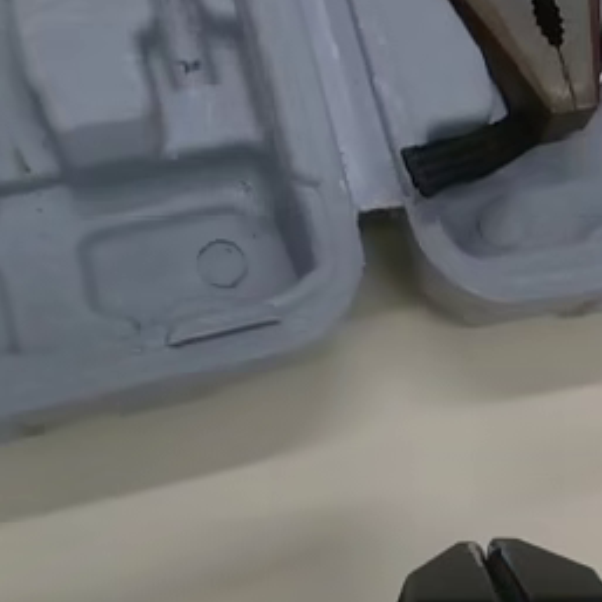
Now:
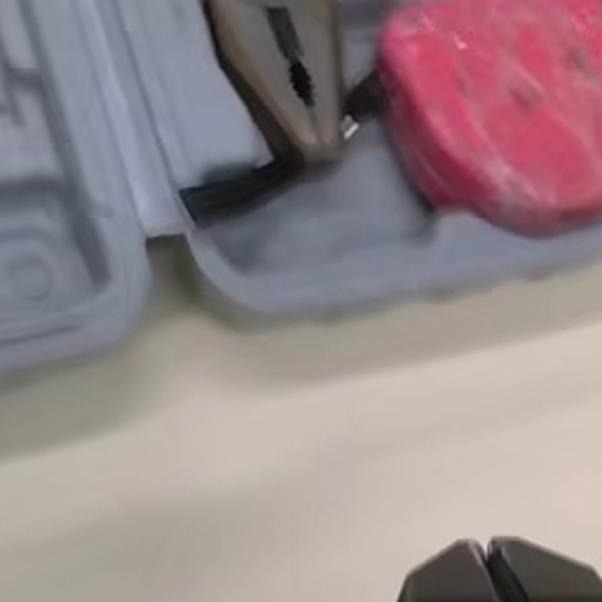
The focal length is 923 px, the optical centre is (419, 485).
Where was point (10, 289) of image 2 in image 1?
[199, 278]
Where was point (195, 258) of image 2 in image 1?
[416, 237]
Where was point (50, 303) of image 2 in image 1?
[243, 294]
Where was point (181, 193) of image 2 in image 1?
[403, 154]
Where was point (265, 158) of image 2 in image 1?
[500, 112]
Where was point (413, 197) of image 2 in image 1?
out of view
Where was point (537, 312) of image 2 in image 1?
out of view
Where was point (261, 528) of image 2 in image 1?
hidden
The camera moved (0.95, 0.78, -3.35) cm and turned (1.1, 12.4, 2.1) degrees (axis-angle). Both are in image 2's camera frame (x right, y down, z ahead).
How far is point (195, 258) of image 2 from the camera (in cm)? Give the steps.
Match in image 1: (416, 237)
Lens distortion: small
Without the rotation = (416, 237) rotated by (-1.1, -12.4, -2.1) degrees = (204, 254)
Parallax in x = 204 - 195 = 9 px, too small to triangulate
Estimated depth: about 16.5 cm
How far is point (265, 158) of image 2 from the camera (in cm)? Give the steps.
Match in image 1: (500, 112)
Lens distortion: small
Without the rotation = (500, 112) rotated by (-1.1, -12.4, -2.1) degrees = (286, 131)
Parallax in y = 131 - 158 = -27 px
Pixels from centre = 131 - 485 = -354 px
Depth = (focal length * move down - pixels from centre * move ahead) / parallax = (923 * 0.78 - (-354) * (-3.35)) / (-27) = (719.94 - 1185.9) / (-27) = -465.96 / (-27) = 17.3 cm
